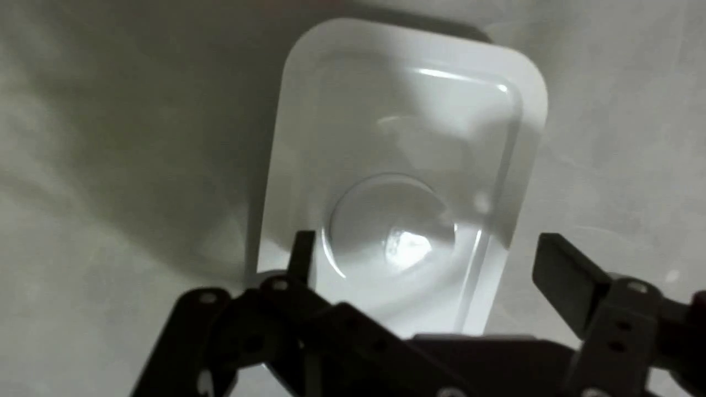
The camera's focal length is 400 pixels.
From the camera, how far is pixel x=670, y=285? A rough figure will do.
about 0.23 m
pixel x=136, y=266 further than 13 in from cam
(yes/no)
no
